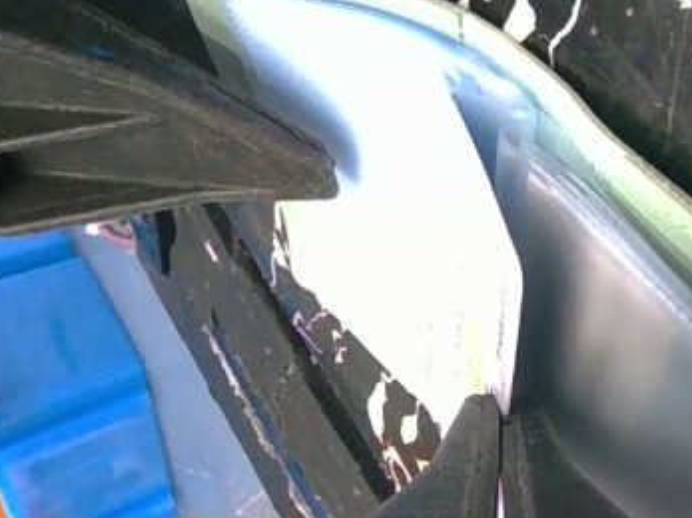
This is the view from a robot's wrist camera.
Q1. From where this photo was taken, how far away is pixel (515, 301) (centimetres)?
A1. 14.6 cm

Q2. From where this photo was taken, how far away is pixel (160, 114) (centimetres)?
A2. 17.1 cm

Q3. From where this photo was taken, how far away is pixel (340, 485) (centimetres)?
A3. 33.0 cm

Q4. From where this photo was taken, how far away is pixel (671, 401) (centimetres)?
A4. 12.6 cm

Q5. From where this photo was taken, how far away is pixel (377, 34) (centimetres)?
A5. 16.0 cm

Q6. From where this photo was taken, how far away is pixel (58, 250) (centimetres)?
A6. 71.3 cm

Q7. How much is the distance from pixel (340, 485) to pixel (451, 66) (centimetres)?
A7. 21.7 cm

